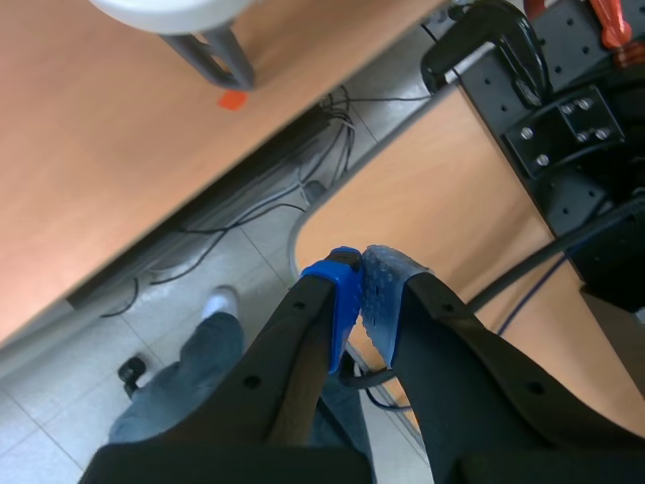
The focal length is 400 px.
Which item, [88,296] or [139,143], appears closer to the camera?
[139,143]

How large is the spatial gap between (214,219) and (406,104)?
0.640 metres

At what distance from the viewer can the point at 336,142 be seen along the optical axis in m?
1.070

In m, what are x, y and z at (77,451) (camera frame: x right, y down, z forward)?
(-0.796, 0.647, 1.255)

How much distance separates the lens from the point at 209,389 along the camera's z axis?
804 millimetres

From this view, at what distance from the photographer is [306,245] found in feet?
1.323

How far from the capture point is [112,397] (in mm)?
1226

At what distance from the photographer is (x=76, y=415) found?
1234 millimetres

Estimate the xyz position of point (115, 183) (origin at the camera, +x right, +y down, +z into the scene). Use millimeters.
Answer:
(-214, -68, 401)

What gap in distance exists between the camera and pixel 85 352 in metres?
1.195

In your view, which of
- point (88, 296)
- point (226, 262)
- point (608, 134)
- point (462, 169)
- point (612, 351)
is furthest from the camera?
point (226, 262)

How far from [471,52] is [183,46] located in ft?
0.928

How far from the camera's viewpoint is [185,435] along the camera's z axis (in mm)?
57

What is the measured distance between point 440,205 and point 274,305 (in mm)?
854

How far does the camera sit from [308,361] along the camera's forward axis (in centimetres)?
8.4

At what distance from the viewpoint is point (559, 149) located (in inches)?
14.60

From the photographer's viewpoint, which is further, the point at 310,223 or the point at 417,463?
the point at 417,463

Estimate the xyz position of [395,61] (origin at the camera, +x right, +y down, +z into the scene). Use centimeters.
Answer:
(18.5, -49.9, 104.3)

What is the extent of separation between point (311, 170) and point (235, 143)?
2.303 ft

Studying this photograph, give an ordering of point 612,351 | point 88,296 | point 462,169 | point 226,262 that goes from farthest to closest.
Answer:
point 226,262
point 88,296
point 612,351
point 462,169

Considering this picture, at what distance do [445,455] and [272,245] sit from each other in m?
1.083

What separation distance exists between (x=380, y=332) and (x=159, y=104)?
365 mm

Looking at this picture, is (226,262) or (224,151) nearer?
(224,151)
